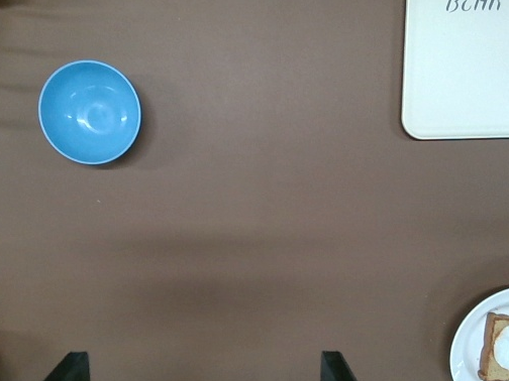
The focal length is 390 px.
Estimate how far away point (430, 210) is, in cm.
59.7
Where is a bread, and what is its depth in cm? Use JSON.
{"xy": [492, 373], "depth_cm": 60.2}
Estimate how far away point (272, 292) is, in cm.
61.2
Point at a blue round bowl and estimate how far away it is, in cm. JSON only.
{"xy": [88, 106], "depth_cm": 55.3}
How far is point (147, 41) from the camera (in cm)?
54.9
